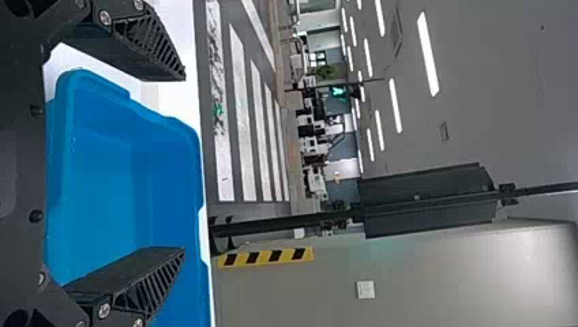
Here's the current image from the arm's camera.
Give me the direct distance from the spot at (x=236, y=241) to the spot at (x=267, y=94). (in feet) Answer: 11.1 feet.
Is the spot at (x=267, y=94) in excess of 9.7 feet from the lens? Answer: Yep.
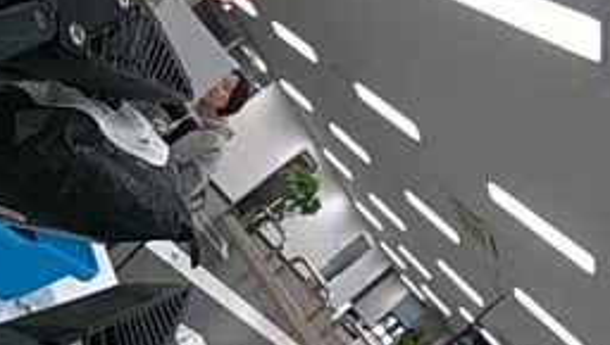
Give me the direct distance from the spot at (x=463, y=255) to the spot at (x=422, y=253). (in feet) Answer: 2.4 feet.
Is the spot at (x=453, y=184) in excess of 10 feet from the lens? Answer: Yep.
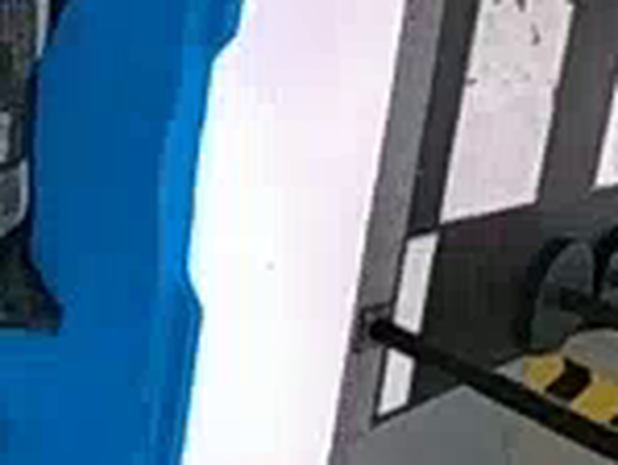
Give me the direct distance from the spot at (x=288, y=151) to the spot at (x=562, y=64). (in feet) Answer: 6.1 feet.
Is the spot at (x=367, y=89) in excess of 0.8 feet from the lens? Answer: Yep.
